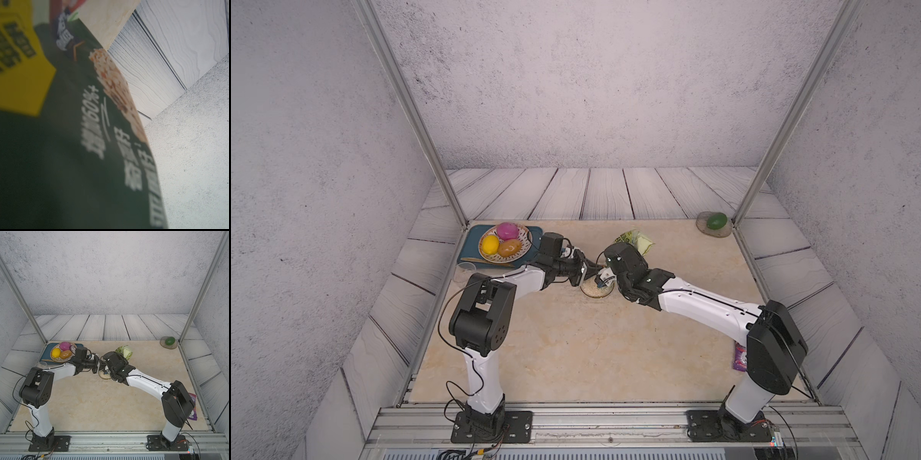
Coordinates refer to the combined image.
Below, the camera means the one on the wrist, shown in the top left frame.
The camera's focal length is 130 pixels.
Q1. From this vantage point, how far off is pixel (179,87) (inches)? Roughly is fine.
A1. ~17 in

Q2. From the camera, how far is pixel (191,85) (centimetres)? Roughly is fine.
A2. ~42 cm

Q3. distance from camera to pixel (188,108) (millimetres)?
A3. ~431 mm

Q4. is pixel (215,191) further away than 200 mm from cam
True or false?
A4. true

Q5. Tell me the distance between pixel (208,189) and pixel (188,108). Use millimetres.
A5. ~253 mm

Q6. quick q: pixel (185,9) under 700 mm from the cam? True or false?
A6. true

